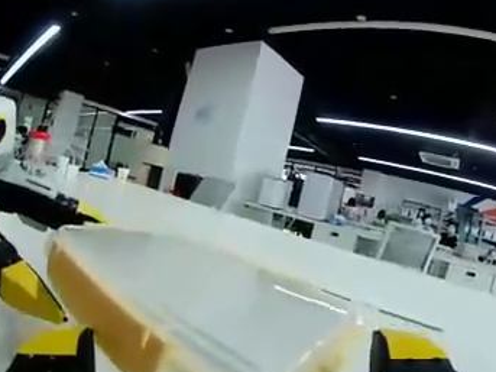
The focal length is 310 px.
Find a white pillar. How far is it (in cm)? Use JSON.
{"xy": [237, 110], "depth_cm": 326.1}
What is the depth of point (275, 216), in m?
3.203
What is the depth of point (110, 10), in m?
3.139
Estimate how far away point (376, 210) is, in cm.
522.5
